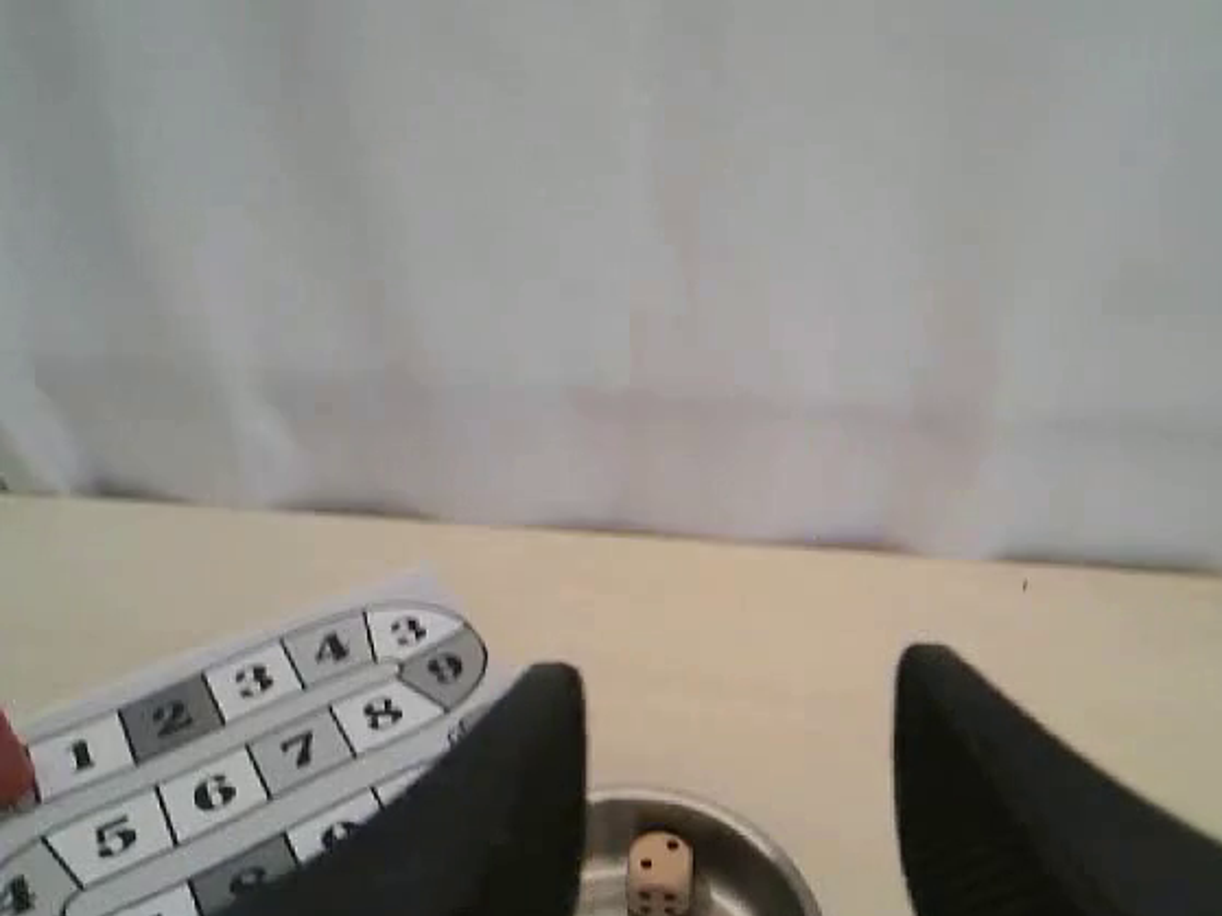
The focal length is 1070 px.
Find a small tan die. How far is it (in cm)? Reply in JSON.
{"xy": [659, 858], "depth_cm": 49.8}
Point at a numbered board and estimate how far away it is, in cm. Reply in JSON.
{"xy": [215, 770], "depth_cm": 57.9}
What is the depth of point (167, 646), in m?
0.657
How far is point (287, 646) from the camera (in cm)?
65.8
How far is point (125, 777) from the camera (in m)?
0.575
